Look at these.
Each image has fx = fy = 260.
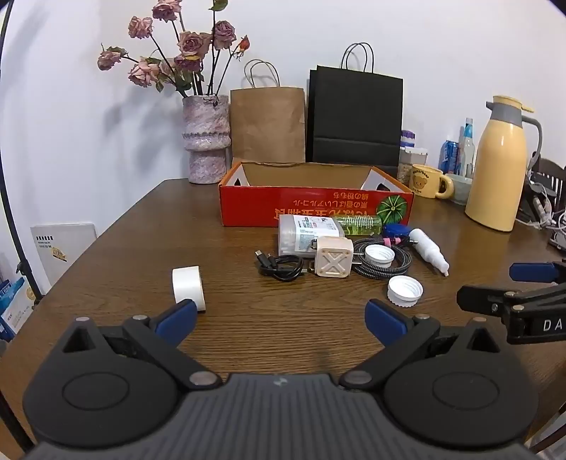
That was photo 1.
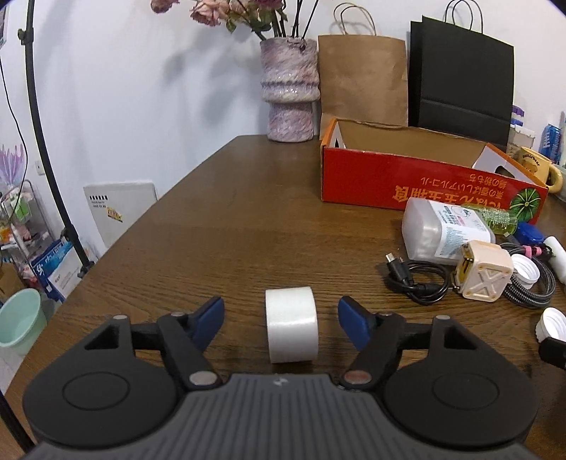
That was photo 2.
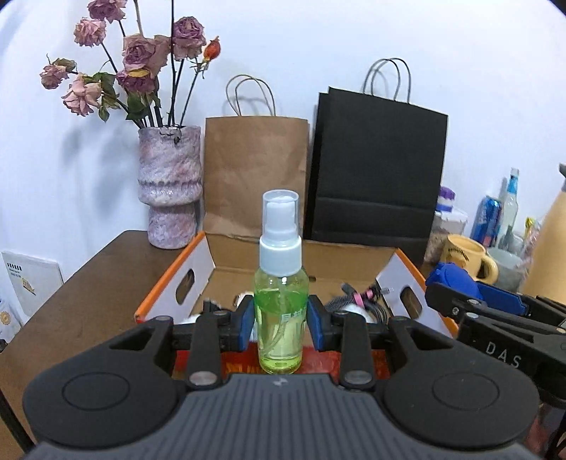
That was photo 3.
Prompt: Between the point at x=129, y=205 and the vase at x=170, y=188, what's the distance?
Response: 22 cm

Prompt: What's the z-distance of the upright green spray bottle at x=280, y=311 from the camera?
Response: 13 cm

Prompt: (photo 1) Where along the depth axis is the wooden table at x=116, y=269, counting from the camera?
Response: 31 cm

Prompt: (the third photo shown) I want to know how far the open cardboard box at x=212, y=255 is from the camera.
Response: 43 cm

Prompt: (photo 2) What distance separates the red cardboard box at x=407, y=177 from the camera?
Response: 27 cm

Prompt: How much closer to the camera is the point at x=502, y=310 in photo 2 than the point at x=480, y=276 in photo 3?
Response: 28 cm

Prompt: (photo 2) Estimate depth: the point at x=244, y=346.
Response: 16 cm

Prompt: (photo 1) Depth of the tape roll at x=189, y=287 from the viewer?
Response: 23 cm

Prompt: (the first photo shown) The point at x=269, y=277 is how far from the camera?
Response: 31 cm

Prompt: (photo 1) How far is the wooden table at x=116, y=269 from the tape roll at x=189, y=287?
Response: 17 cm

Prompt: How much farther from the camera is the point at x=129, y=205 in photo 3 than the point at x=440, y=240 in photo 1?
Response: 17 cm

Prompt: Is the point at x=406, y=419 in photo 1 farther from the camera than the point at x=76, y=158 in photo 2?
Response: no

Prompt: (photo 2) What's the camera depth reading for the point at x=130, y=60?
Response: 59 cm

